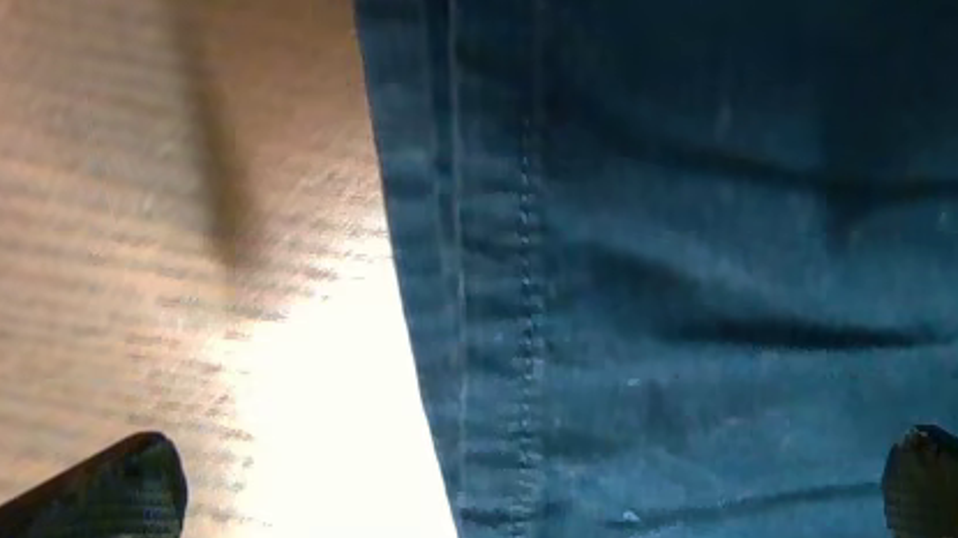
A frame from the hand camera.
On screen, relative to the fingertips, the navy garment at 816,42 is higher.
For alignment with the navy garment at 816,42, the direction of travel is right.
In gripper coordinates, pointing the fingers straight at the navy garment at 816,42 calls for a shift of 1.8 inches to the right and 1.7 inches up.
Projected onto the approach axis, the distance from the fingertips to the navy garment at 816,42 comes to 1.9 inches.
